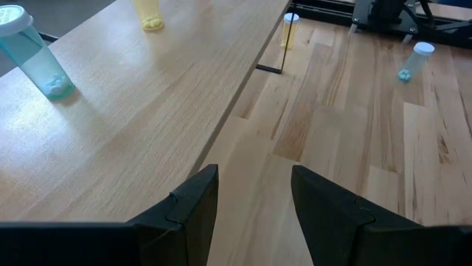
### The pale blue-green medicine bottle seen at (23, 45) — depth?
~15.9 cm

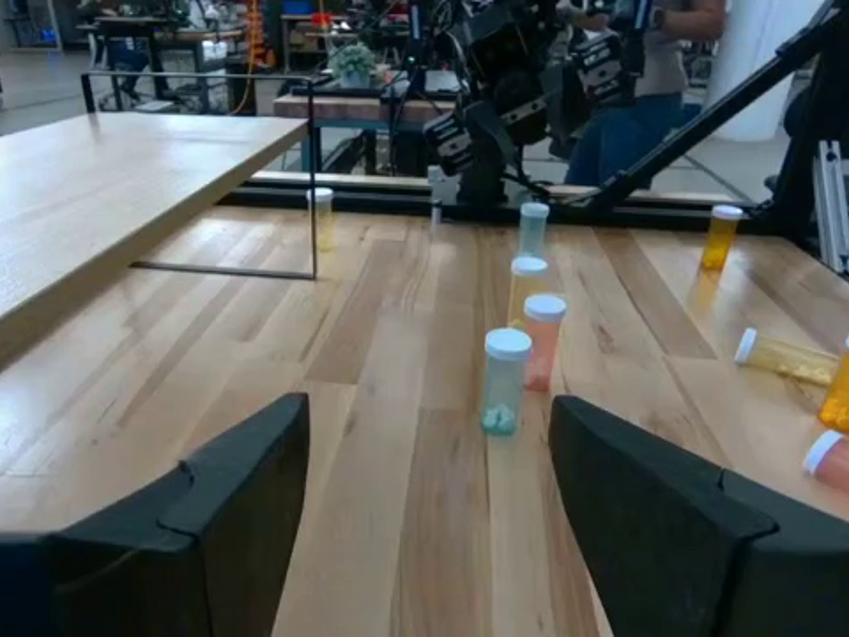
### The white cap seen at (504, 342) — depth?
~33.0 cm

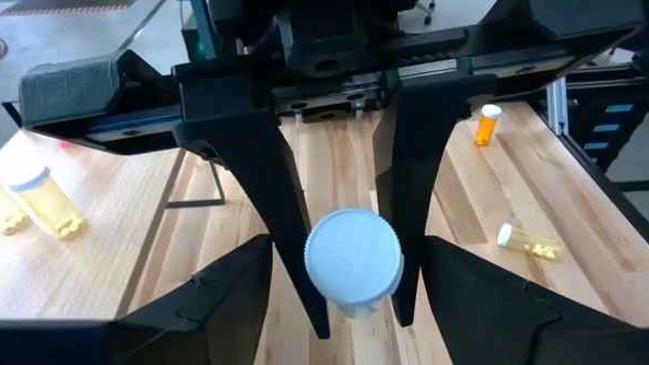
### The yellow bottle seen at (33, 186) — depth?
~24.2 cm

